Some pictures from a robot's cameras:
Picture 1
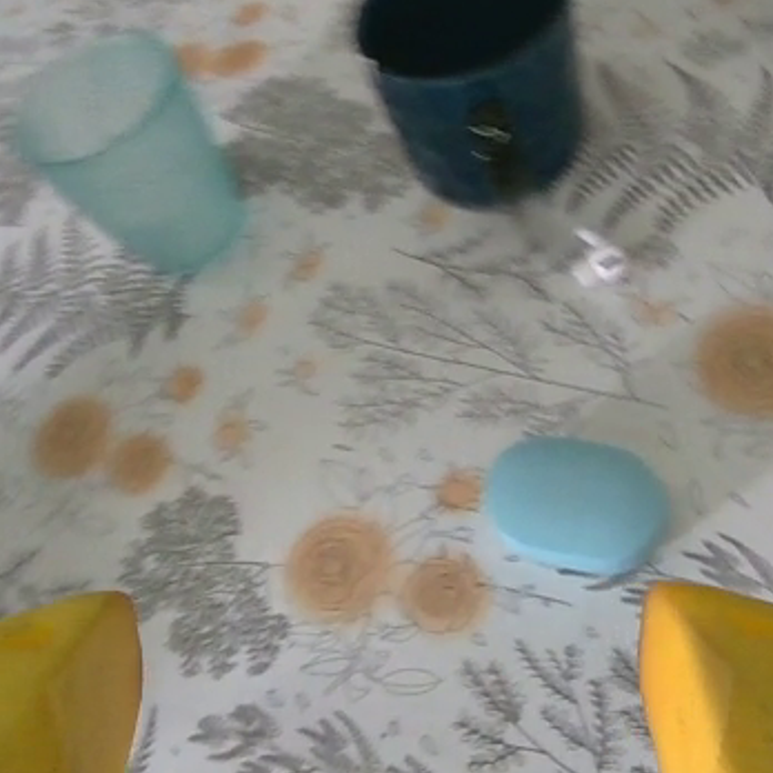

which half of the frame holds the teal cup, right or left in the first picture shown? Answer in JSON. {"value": "left"}
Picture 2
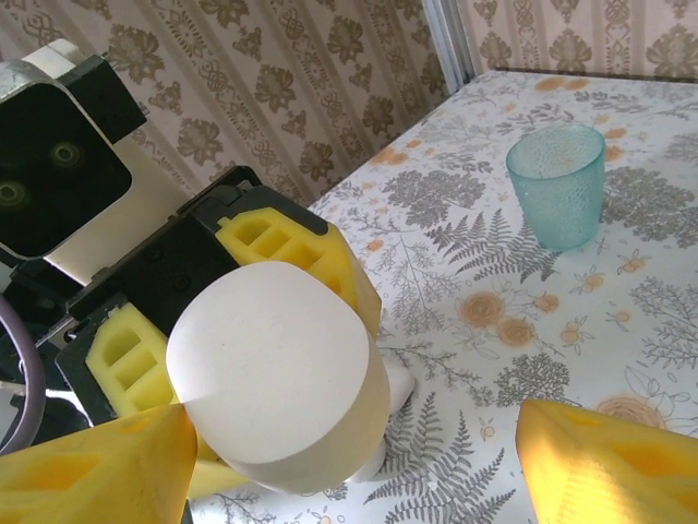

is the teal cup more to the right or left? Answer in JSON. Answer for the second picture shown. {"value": "right"}
